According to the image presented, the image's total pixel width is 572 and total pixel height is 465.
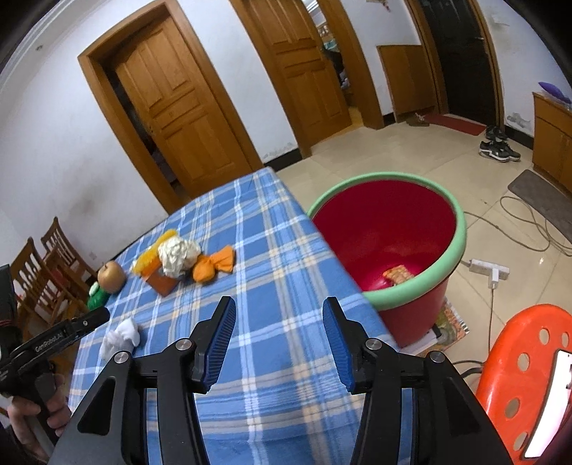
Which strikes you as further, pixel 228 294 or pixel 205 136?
pixel 205 136

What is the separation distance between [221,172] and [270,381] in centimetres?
215.5

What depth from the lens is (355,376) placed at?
64 millimetres

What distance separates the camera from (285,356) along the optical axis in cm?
17.4

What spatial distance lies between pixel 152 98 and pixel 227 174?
113.5 centimetres

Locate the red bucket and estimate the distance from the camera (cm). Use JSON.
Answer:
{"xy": [461, 229], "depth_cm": 18.3}

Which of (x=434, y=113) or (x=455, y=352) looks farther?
(x=434, y=113)

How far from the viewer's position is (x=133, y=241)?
73.80 inches

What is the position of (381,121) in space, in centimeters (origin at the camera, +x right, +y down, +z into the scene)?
(104.5, -128.0, 186.9)

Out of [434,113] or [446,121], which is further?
[434,113]

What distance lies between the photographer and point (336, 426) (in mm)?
115

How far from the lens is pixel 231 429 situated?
0.134 m

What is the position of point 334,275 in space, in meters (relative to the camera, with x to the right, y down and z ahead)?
(0.054, 0.030, 0.217)

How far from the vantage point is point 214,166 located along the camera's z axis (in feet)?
6.626

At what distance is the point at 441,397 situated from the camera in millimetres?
44

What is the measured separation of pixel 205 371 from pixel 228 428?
0.132 m

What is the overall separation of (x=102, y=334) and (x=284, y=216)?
1.339ft

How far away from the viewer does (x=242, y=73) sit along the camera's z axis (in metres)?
1.336
